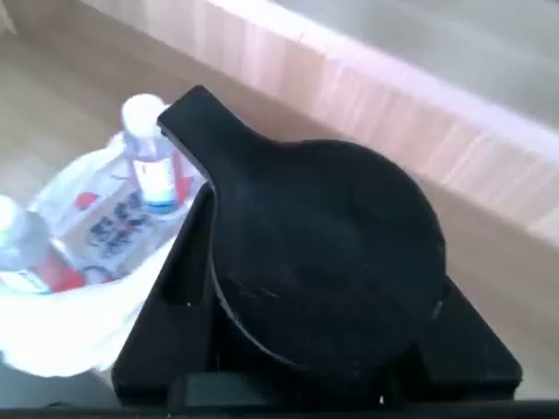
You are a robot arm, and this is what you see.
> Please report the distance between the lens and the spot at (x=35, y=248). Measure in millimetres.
317
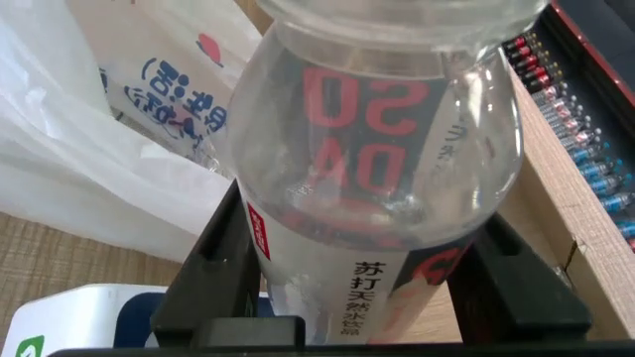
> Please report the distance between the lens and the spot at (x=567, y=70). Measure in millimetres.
1790
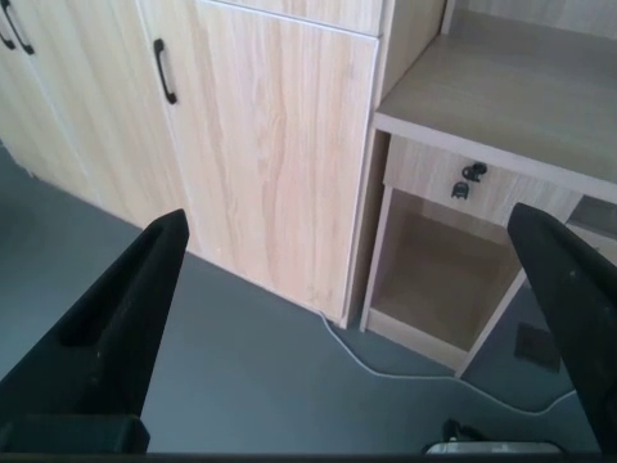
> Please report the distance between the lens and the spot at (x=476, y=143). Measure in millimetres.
564
